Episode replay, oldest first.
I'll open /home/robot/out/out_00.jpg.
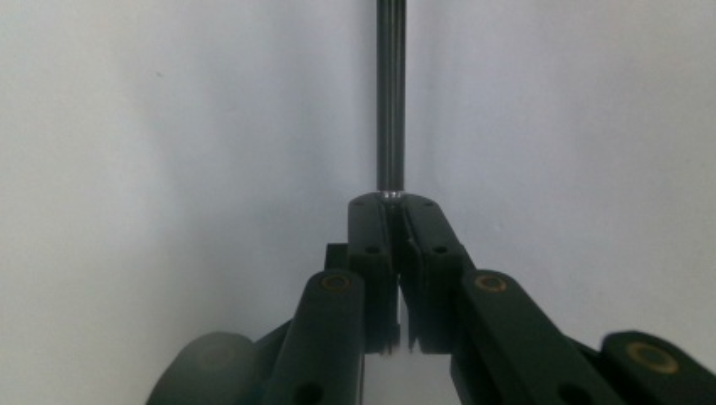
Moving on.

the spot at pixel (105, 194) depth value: 12 centimetres
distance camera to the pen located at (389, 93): 9 centimetres
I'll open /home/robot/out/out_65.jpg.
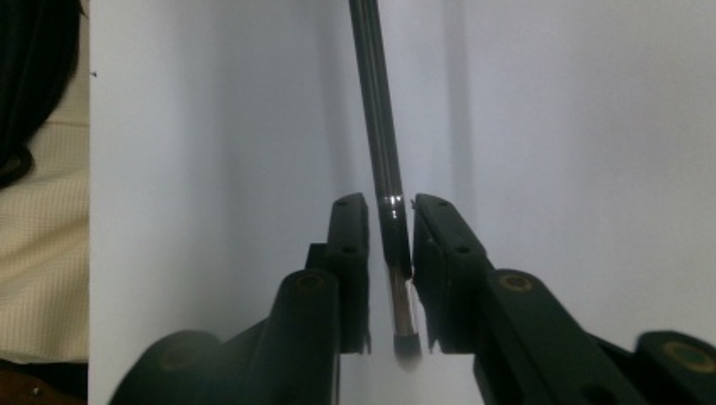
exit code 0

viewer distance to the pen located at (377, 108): 9 centimetres
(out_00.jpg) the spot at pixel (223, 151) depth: 12 centimetres
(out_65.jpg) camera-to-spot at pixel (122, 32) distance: 16 centimetres
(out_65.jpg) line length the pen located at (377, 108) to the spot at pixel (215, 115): 10 centimetres
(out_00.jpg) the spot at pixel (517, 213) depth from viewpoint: 12 centimetres
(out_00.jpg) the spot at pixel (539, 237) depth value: 12 centimetres
